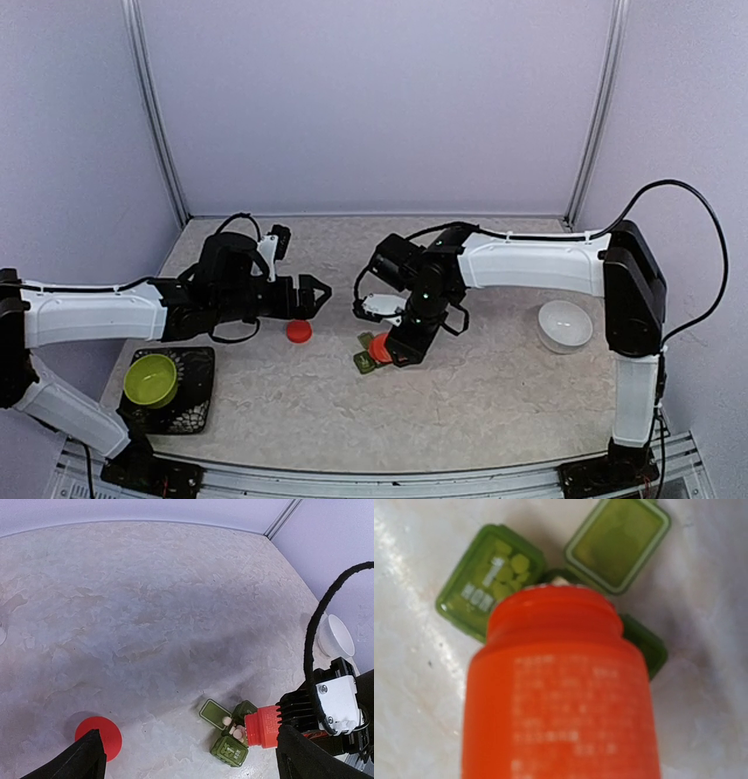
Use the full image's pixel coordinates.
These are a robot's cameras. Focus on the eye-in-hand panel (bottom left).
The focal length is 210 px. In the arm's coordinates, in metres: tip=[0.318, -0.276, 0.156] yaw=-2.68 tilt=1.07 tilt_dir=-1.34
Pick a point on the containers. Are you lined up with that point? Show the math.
Containers: pixel (229, 751)
Where the gripper would land if lowered straight down: (141, 748)
Error right in the picture ≈ 0.102 m
Error up in the picture ≈ -0.004 m
Picture right, in the arm's axes = (cos(yaw), sin(yaw)) = (cos(-2.68), sin(-2.68)) = (-0.895, -0.445)
Picture up, in the arm's axes = (-sin(yaw), cos(yaw)) = (0.445, -0.895)
Move = error right × picture right + error up × picture up = 0.102 × (-0.895, -0.445) + (-0.004) × (0.445, -0.895) = (-0.093, -0.042) m
Target = tip + move = (0.318, -0.276) + (-0.093, -0.042) = (0.225, -0.318) m
Distance to move = √((-0.093)² + (-0.042)²) = 0.102 m
Lined up (within 0.02 m)? 0.102 ≥ 0.02, so no
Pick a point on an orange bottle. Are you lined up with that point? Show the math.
Orange bottle: pixel (264, 726)
Where the gripper would land if lowered straight down: (141, 748)
Error right in the picture ≈ 0.121 m
Error up in the picture ≈ 0.018 m
Picture right, in the arm's axes = (cos(yaw), sin(yaw)) = (cos(-2.68), sin(-2.68)) = (-0.895, -0.445)
Picture up, in the arm's axes = (-sin(yaw), cos(yaw)) = (0.445, -0.895)
Move = error right × picture right + error up × picture up = 0.121 × (-0.895, -0.445) + 0.018 × (0.445, -0.895) = (-0.100, -0.070) m
Target = tip + move = (0.318, -0.276) + (-0.100, -0.070) = (0.218, -0.346) m
Distance to move = √((-0.100)² + (-0.070)²) = 0.122 m
Lined up (within 0.02 m)? 0.122 ≥ 0.02, so no
